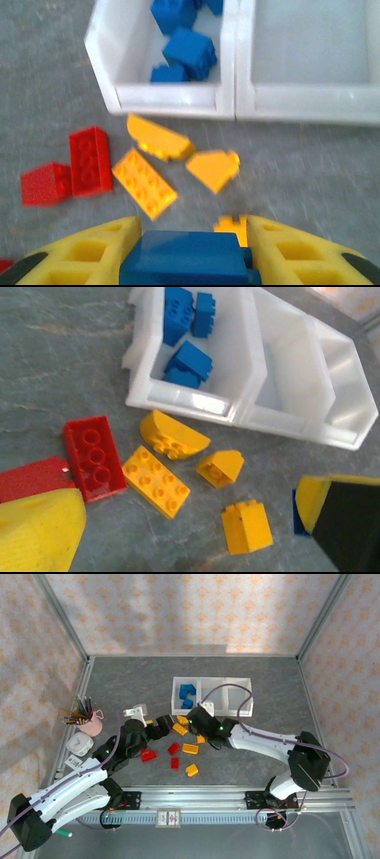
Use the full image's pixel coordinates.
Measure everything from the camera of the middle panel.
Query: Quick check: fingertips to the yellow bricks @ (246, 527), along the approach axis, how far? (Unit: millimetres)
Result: 128 millimetres.
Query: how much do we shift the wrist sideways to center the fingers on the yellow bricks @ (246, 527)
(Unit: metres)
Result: Right 0.016 metres.
